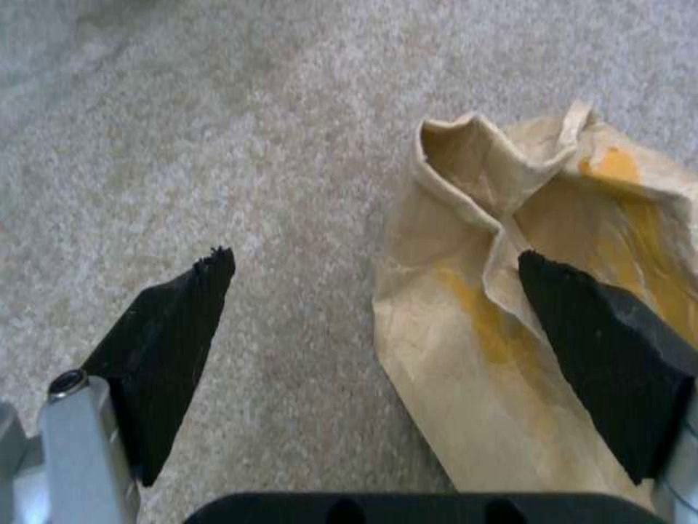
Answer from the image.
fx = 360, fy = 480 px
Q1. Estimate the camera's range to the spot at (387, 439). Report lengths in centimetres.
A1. approximately 14.9 cm

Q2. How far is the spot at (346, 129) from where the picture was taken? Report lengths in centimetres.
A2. approximately 20.9 cm

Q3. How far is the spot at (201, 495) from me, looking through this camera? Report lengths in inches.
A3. approximately 5.6 in

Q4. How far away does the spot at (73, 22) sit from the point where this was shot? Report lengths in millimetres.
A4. approximately 250 mm

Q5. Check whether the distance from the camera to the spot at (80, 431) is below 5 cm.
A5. nope

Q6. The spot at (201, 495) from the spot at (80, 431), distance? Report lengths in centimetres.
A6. approximately 9.5 cm

